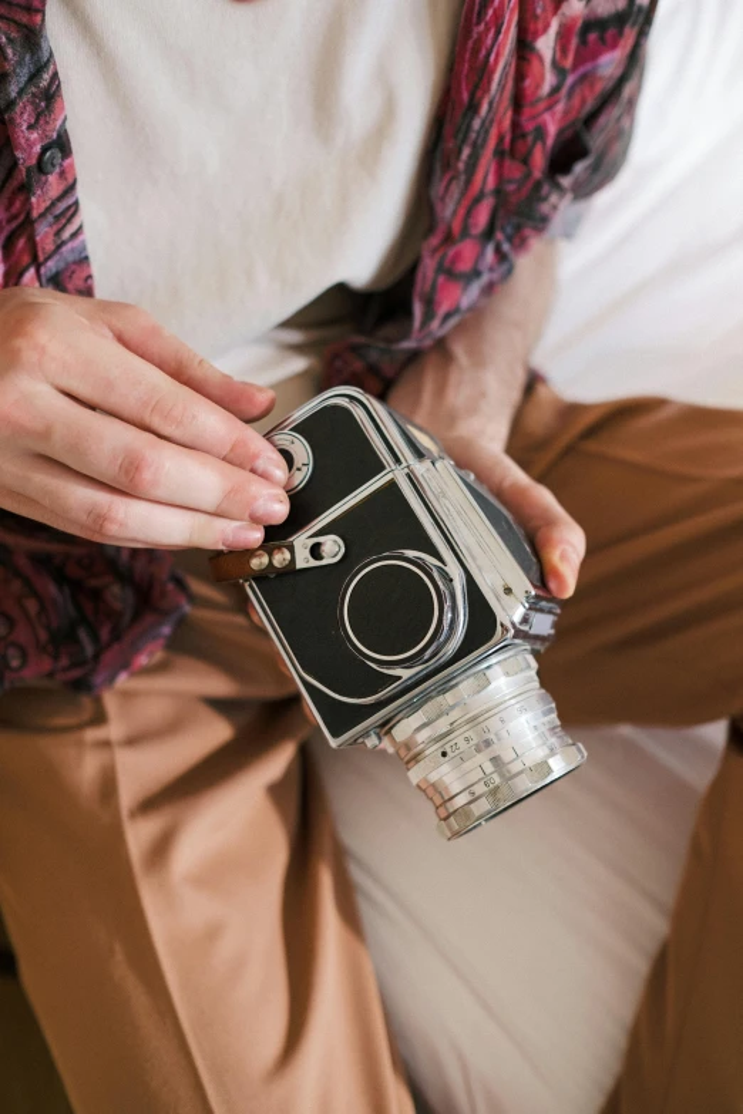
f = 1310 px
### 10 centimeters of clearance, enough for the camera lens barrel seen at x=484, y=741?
Yes.

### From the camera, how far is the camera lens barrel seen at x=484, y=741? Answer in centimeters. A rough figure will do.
Depth: 49 centimeters.

